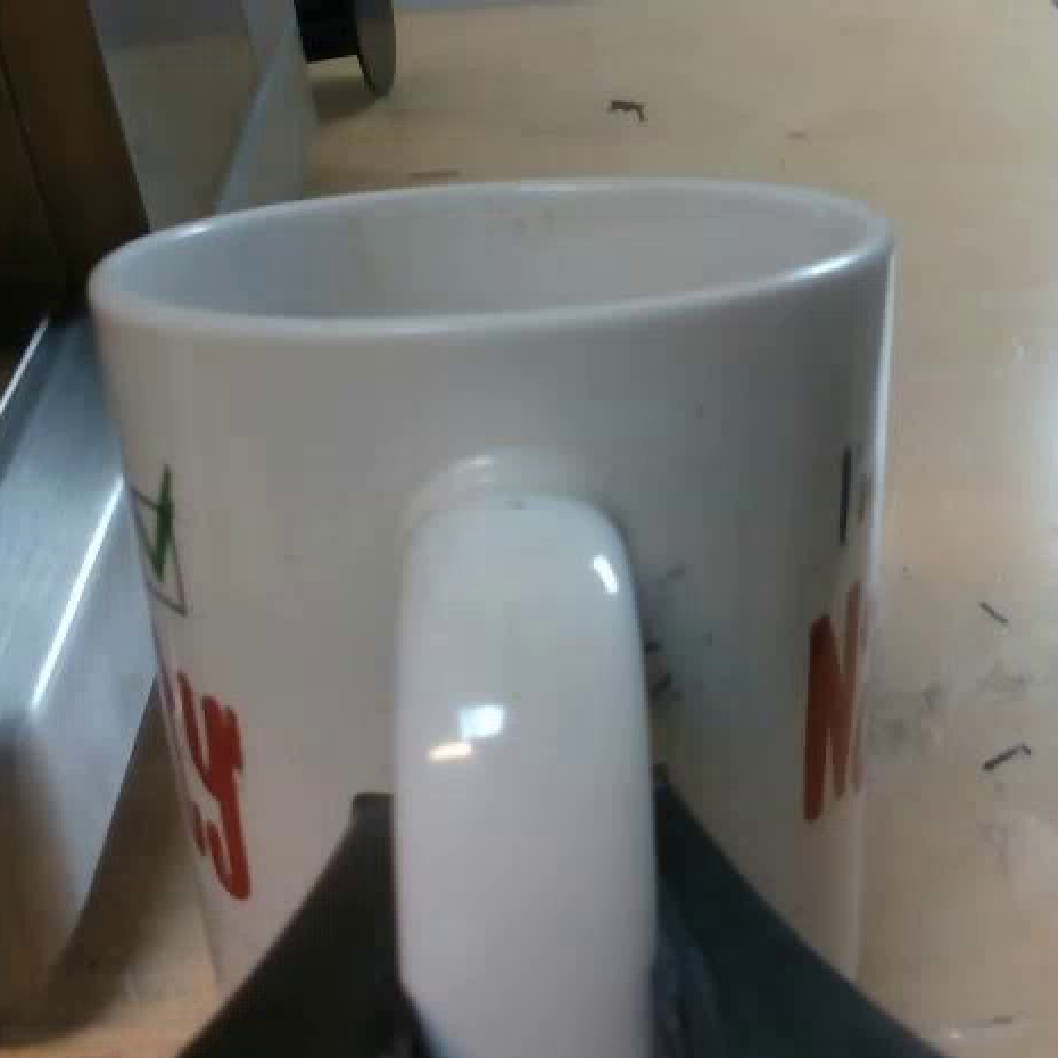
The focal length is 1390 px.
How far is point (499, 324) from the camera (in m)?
0.113
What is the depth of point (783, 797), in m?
0.149
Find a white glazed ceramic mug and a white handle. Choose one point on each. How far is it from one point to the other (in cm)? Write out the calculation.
White glazed ceramic mug: pixel (501, 467), depth ≈ 11.7 cm
White handle: pixel (522, 756), depth ≈ 8.8 cm
Difference in the image plane ≈ 2.1 cm
Depth difference = 11.7 − 8.8 = 2.9 cm
Straight-line distance = √(difference in the image plane² + depth difference²) = √(2.1² + 2.9²) = 3.6 cm
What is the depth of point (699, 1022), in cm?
7.8
